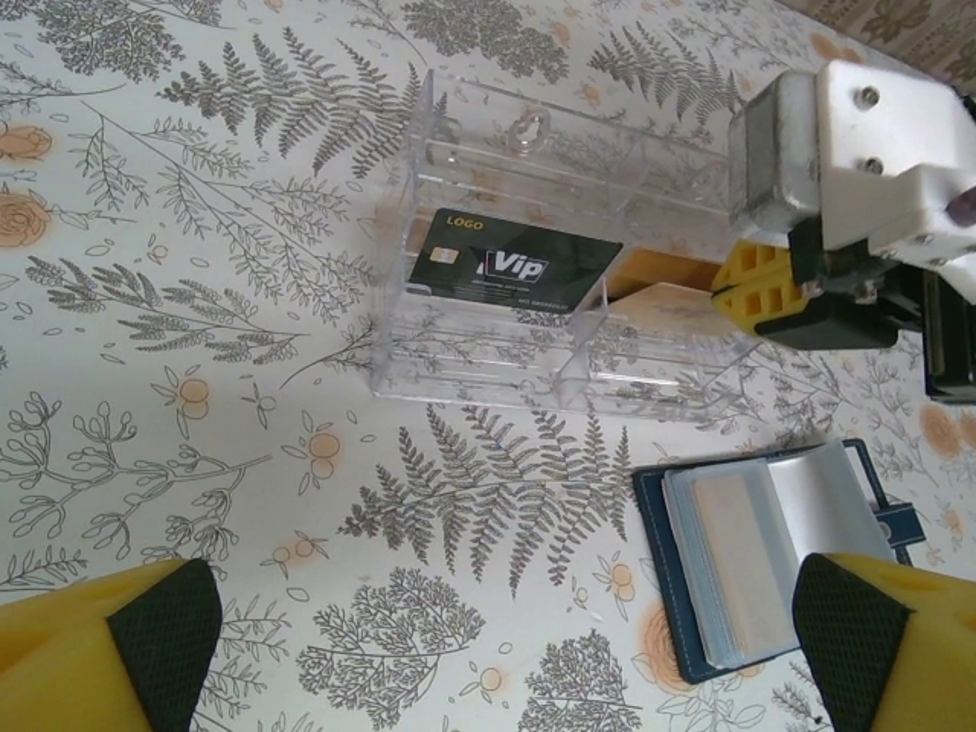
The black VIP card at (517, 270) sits 0.19 metres from the gripper's fingertips.
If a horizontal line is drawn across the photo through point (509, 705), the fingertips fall above it.
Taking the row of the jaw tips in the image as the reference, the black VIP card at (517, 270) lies above it.
